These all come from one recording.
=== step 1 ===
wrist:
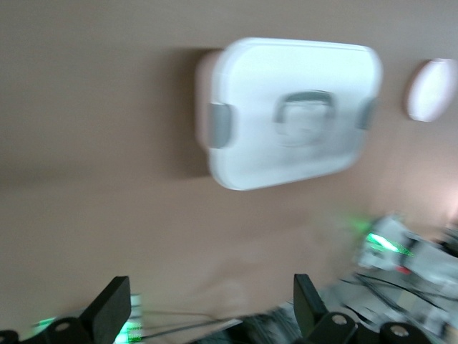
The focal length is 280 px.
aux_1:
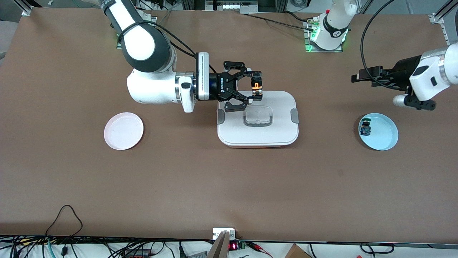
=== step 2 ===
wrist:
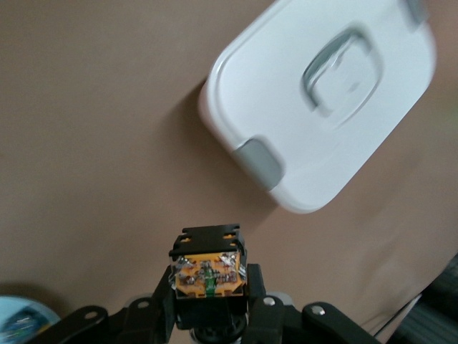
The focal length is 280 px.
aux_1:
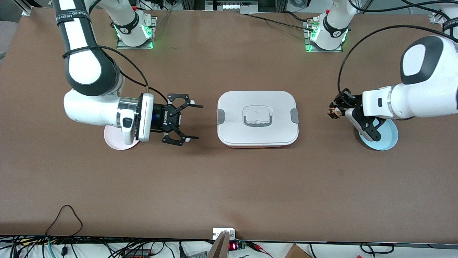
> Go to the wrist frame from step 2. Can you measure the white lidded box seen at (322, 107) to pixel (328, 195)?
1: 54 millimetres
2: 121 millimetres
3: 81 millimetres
2: 121 millimetres
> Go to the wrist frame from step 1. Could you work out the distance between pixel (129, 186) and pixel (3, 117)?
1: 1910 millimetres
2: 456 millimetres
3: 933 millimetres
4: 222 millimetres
4: 222 millimetres
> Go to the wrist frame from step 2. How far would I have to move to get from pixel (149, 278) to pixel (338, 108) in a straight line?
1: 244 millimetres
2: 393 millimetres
2: 393 millimetres
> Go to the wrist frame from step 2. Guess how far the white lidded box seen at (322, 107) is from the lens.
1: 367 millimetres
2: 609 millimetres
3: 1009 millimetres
1: 367 millimetres
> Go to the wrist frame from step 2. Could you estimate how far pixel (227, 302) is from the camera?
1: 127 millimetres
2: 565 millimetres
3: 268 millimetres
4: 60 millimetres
1: 127 millimetres
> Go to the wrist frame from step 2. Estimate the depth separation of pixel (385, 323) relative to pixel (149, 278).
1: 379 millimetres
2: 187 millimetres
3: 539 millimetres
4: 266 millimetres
4: 266 millimetres
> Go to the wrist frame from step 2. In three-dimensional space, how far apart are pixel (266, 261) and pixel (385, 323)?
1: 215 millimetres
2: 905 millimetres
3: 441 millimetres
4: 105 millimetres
3: 441 millimetres
